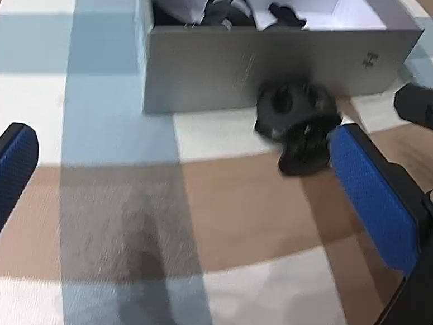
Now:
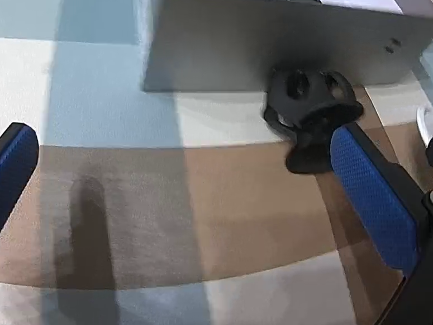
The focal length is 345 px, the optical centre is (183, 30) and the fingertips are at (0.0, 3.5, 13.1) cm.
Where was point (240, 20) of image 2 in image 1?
[225, 50]
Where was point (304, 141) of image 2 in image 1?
[291, 150]
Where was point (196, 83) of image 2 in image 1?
[192, 105]
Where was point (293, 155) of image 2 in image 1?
[281, 162]
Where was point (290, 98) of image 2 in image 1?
[276, 113]
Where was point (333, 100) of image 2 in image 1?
[315, 113]
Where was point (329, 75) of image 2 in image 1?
[312, 91]
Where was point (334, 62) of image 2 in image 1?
[318, 78]
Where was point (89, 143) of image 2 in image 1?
[98, 161]
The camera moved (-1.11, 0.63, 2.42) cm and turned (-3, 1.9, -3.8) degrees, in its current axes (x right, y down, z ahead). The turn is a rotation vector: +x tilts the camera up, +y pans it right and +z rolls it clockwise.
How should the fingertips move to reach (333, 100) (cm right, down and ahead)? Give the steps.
Same point in image 1: (315, 113)
Lens distortion: too large to triangulate
Depth by eye ≈ 14.3 cm
Right of the camera ≈ 6.8 cm
Down from the camera ≈ 3.2 cm
From the fingertips = (right, down, depth) - fingertips = (6.8, 3.2, 14.3) - (0.0, 3.5, 13.1) = (6.8, -0.3, 1.2) cm
Is that point where the fingertips would close? no
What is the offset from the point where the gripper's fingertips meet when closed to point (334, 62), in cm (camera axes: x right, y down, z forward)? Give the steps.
Same point in image 1: (318, 78)
Lens distortion: too large to triangulate
Depth by eye ≈ 17.6 cm
Right of the camera ≈ 8.3 cm
Down from the camera ≈ 1.8 cm
From the fingertips = (right, down, depth) - fingertips = (8.3, 1.8, 17.6) - (0.0, 3.5, 13.1) = (8.3, -1.7, 4.5) cm
Is that point where the fingertips would close? no
